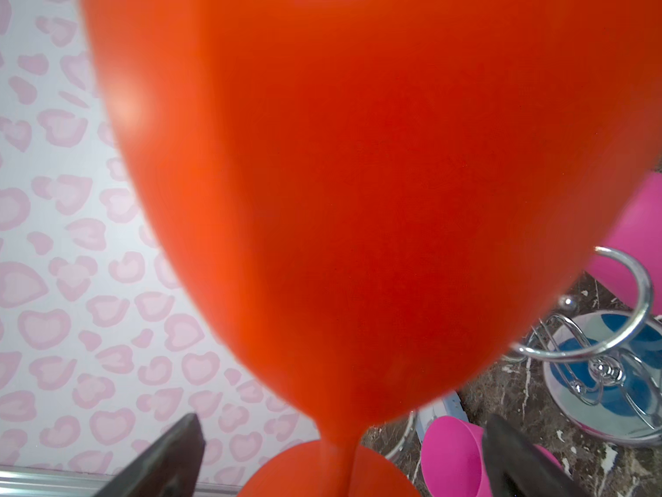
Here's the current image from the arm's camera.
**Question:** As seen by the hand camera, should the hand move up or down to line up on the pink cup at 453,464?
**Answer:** down

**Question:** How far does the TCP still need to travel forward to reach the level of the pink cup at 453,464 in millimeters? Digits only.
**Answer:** 150

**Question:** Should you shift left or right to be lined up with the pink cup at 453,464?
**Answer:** right

